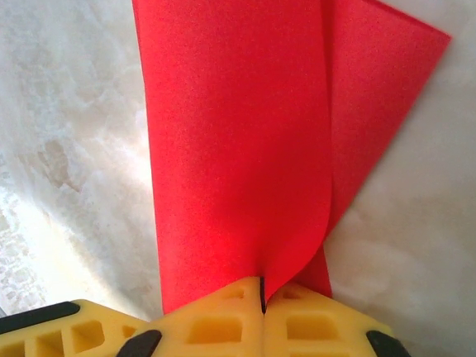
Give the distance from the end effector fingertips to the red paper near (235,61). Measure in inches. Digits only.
2.5

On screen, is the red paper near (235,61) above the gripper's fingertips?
yes

